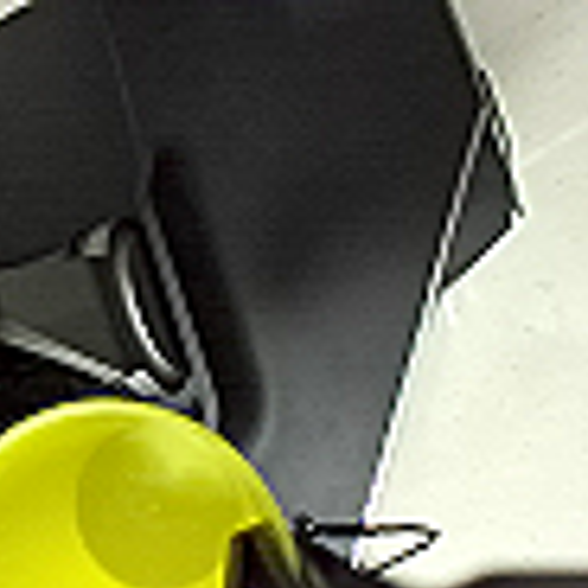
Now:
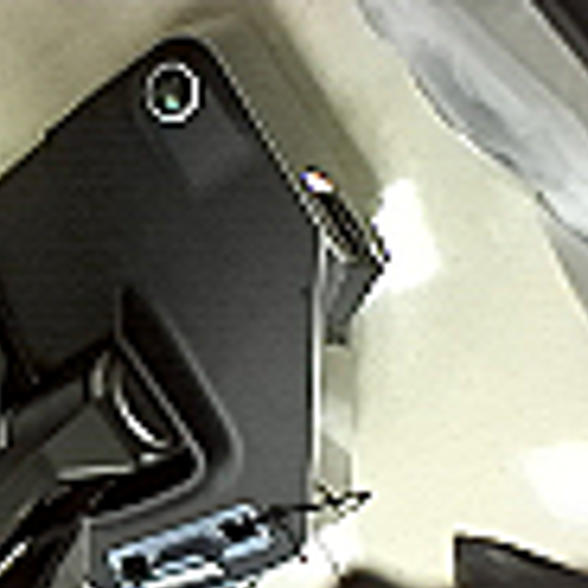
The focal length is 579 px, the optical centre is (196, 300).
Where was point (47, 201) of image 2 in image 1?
[76, 41]
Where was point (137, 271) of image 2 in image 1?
[185, 130]
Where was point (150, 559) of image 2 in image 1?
hidden
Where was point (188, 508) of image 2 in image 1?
hidden
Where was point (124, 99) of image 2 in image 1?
out of view
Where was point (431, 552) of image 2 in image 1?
out of view
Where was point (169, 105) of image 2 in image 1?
out of view
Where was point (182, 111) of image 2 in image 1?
out of view
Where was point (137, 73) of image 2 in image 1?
out of view
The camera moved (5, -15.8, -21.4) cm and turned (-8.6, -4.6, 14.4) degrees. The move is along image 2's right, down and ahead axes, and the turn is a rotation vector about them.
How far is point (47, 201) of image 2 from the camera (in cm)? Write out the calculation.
In image 1: (76, 41)
Lens distortion: small
Without the rotation = (76, 41) rotated by (8.6, 4.6, -14.4) degrees = (41, -29)
Shift in y = -29 − 201 = -230 px
Pixels from centre = -29 − 300 = -329 px
Depth = (focal length × move down − pixels from centre × move ahead) / shift = (579 × (-15.8) − (-329) × (-21.4)) / (-230) = (-9148.2 − 7040.6) / (-230) = -16188.8 / (-230) = 70.4 cm
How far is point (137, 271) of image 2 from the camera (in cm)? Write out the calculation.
In image 1: (185, 130)
Lens distortion: small
Without the rotation = (185, 130) rotated by (8.6, 4.6, -14.4) degrees = (176, 34)
Shift in y = 34 − 271 = -237 px
Pixels from centre = 34 − 300 = -266 px
Depth = (focal length × move down − pixels from centre × move ahead) / shift = (579 × (-15.8) − (-266) × (-21.4)) / (-237) = (-9148.2 − 5692.4) / (-237) = -14840.6 / (-237) = 62.6 cm
